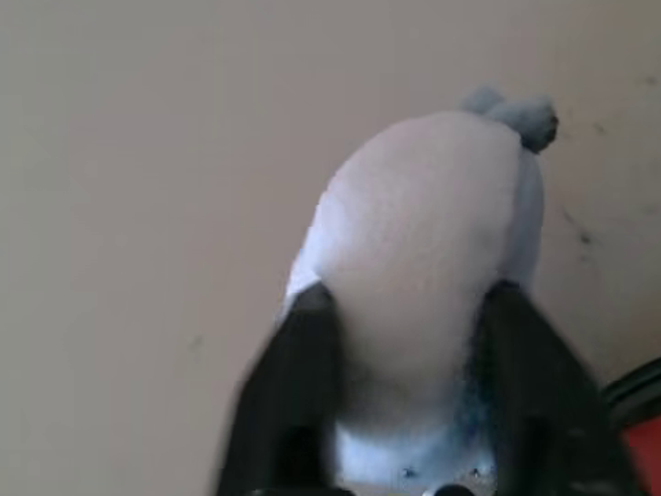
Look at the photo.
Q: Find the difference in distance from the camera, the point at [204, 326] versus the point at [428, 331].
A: 14.8 cm
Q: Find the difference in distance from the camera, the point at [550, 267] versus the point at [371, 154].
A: 6.8 cm
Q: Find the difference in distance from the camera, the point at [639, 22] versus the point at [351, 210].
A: 12.1 cm
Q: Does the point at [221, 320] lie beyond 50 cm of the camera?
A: No
